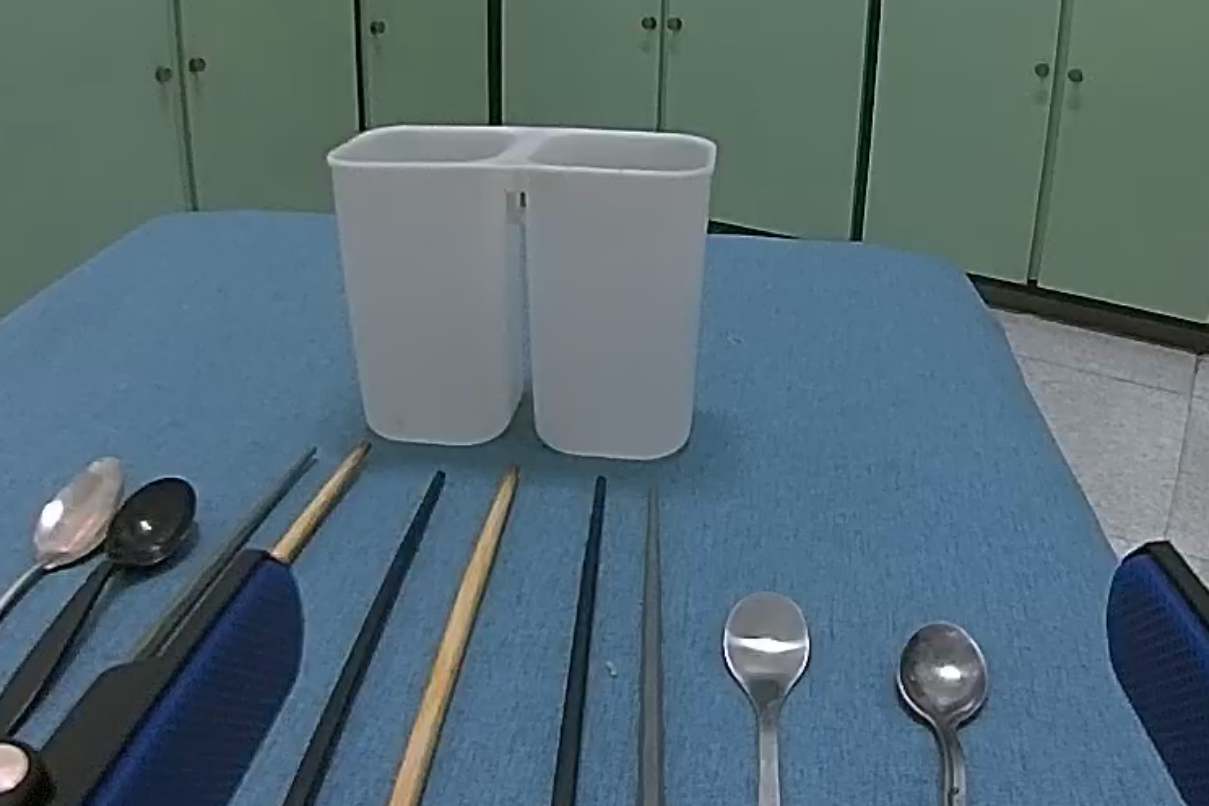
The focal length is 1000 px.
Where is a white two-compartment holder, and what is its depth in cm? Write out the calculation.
Pixel: (525, 291)
Endpoints: (341, 274), (702, 302)
Size in pixels = sqrt((702 - 341)^2 + (302 - 274)^2) = 362 px
True size: about 14.8 cm
Distance = focal length * true size / size in pixels = 1000 * 14.8 / 362 = 40.9 cm
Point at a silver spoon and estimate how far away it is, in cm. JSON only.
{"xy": [75, 514], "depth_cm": 31.4}
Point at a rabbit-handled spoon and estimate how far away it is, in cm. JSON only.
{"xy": [769, 771], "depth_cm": 25.4}
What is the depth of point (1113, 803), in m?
0.237
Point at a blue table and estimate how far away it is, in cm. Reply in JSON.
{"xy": [868, 397], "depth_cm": 47.2}
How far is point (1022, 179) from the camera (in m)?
1.839
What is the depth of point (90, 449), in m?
0.384
